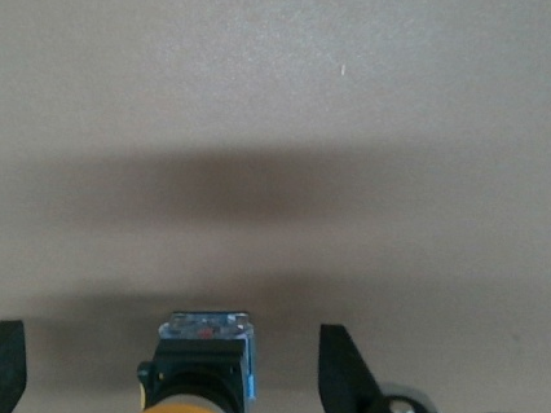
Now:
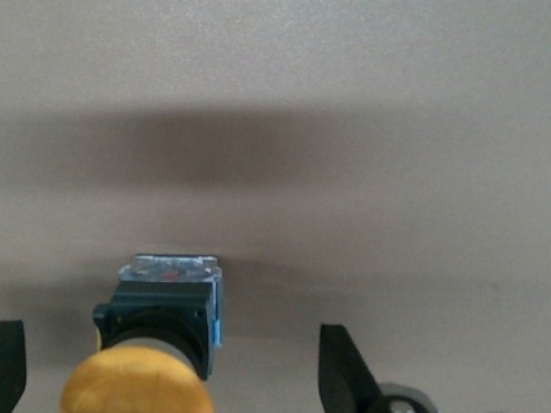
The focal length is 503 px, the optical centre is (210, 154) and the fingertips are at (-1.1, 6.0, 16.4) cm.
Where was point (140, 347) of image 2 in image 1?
[181, 403]
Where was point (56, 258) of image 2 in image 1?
[100, 315]
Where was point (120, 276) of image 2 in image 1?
[160, 334]
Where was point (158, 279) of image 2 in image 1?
[194, 336]
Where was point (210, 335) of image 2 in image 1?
[244, 390]
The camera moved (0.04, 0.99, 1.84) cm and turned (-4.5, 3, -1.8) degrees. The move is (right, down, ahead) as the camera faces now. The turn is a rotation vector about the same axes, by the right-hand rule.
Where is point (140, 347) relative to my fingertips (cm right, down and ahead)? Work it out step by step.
In image 1: (181, 403)
Lens distortion: small
Corrected for the turn = (181, 403) rotated by (4.5, -3, 1.8) degrees = (149, 355)
Parallax in x = 149 − 140 = 9 px, too small to triangulate
Estimated depth ≈ 12.2 cm
Right of the camera = (x − centre x) × depth ÷ focal length = (140 − 210) × 12.2 ÷ 503 = -1.7 cm
Down from the camera = (y − centre y) × depth ÷ focal length = (347 − 154) × 12.2 ÷ 503 = 4.7 cm
From the fingertips = (right, down, depth) − fingertips = (-1.7, 4.7, 12.2) − (-1.1, 6.0, 16.4) = (-0.6, -1.3, -4.2) cm
Between the fingers? maybe
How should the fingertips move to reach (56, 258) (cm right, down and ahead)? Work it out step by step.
In image 1: (100, 315)
Lens distortion: small, but there's too little parallax to triangulate reliably
Estimated depth ≈ 19.7 cm
Right of the camera = (x − centre x) × depth ÷ focal length = (56 − 210) × 19.7 ÷ 503 = -6.0 cm
Down from the camera = (y − centre y) × depth ÷ focal length = (258 − 154) × 19.7 ÷ 503 = 4.1 cm
From the fingertips = (right, down, depth) − fingertips = (-6.0, 4.1, 19.7) − (-1.1, 6.0, 16.4) = (-4.9, -1.9, 3.3) cm
Between the fingers? no
